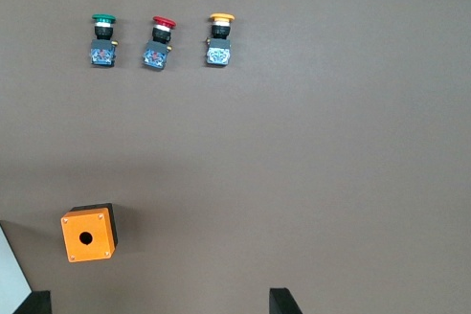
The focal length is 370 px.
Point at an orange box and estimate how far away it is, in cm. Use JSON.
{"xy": [88, 226], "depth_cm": 60.2}
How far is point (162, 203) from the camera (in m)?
0.66
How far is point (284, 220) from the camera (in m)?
0.66
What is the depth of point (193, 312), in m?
0.69
